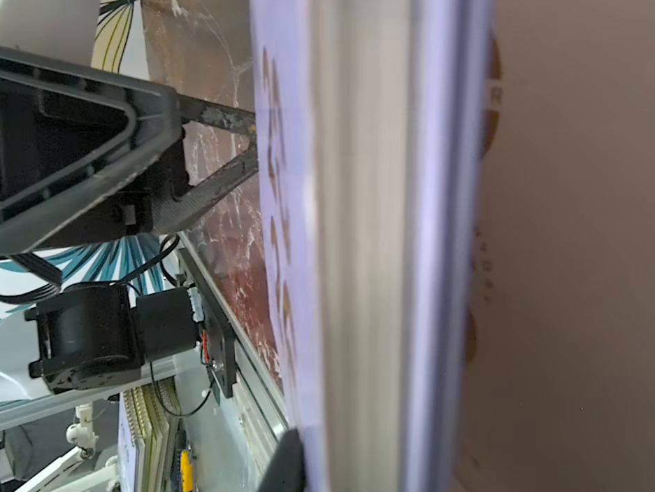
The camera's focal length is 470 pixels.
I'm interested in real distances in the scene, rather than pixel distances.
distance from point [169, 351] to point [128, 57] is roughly 42.2cm
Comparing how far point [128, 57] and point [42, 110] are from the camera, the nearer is point [42, 110].
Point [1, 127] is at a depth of 15.4cm.
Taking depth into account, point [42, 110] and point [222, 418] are 42.2cm apart.
